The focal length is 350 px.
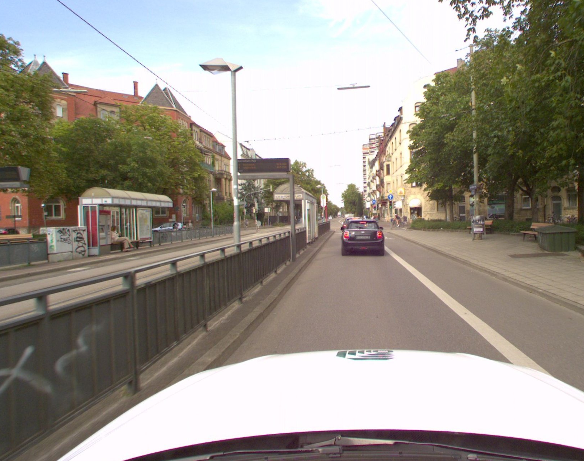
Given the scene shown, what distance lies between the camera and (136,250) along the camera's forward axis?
63.2ft

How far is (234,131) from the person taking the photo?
6.36 meters

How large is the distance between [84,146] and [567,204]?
4521 cm

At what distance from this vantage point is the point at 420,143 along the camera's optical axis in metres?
23.7

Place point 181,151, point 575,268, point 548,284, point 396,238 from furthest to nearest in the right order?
point 181,151 → point 396,238 → point 575,268 → point 548,284

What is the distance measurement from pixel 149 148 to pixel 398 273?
97.7 ft

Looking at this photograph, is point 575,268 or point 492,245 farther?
point 492,245

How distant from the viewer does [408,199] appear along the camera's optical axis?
154 feet

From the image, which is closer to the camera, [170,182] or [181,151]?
[170,182]

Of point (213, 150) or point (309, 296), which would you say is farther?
point (213, 150)

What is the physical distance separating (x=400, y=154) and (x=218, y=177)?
32.8m

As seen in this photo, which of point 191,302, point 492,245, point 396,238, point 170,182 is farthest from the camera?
point 170,182

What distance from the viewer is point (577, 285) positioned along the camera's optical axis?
19.3ft

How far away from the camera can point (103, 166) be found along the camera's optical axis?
113ft

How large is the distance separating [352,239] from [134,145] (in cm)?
2770

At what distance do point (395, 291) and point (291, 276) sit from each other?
258cm

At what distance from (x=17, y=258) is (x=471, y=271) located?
50.1 ft

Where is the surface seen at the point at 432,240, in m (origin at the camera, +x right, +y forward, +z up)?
(7.88, 18.35, -0.56)

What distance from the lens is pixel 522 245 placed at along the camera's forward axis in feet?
41.4

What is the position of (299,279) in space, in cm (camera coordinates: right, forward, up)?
(26, 853, -115)

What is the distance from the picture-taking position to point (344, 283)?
7.99 metres

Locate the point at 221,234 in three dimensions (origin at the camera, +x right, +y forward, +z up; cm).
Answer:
(-604, 3357, -31)

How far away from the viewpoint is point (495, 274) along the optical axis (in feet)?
26.4
